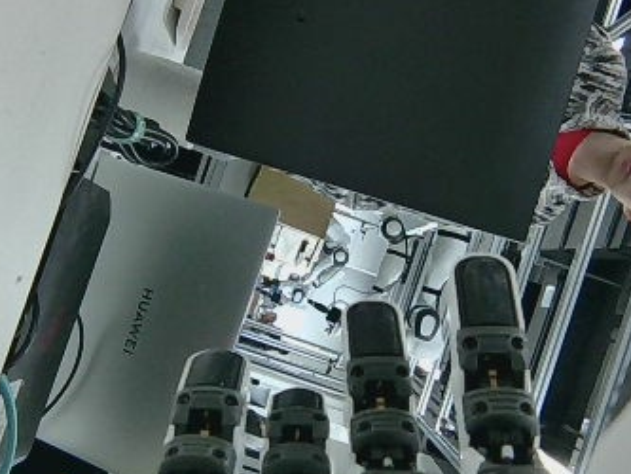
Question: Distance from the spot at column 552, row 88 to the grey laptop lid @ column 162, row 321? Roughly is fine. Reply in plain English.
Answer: Roughly 45 cm.

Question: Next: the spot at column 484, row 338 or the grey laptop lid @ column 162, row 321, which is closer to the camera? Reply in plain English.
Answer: The spot at column 484, row 338 is nearer.

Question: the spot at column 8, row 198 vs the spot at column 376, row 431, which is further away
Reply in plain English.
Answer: The spot at column 8, row 198, I'd say.

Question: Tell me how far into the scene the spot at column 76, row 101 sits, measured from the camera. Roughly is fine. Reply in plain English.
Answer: Somewhere near 53 cm.

